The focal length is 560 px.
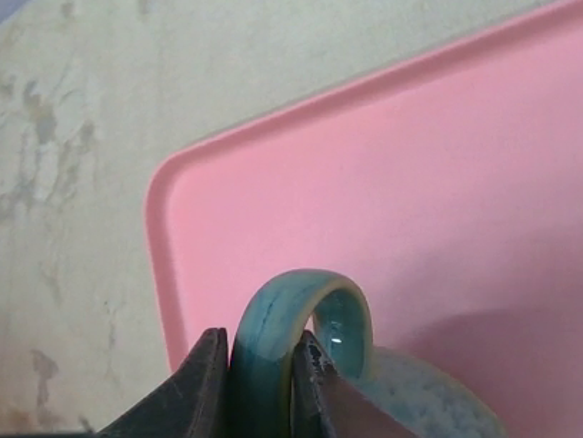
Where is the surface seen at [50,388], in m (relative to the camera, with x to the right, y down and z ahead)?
(-0.172, 0.120, 0.383)

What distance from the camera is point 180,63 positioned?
1.017ft

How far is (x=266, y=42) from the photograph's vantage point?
0.915 ft

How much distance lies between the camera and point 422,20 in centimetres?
23.7

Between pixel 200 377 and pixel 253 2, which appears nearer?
pixel 200 377

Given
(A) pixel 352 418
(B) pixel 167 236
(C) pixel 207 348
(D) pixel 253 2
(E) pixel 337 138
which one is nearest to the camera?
(A) pixel 352 418

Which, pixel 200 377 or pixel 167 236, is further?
pixel 167 236

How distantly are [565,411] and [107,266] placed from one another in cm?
26.1

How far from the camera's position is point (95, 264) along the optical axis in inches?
13.87

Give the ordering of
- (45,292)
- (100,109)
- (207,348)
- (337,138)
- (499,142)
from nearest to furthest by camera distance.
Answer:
(207,348) → (499,142) → (337,138) → (100,109) → (45,292)

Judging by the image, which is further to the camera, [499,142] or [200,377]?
[499,142]

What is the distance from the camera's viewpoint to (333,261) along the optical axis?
0.255m

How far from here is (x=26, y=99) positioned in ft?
1.278

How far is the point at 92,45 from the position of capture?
0.350m

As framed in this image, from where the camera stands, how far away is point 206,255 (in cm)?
29.7

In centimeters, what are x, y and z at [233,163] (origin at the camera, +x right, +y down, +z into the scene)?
(-2.9, -2.7, 28.6)

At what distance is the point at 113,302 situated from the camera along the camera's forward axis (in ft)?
1.126

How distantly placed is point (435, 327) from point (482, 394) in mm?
32

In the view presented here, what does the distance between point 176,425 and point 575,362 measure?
0.171 metres

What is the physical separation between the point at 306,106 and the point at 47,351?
0.861 feet

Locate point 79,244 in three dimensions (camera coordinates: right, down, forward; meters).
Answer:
(-0.138, 0.016, 0.360)

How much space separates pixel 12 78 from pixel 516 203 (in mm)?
350

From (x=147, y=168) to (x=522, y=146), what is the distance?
20.2 cm
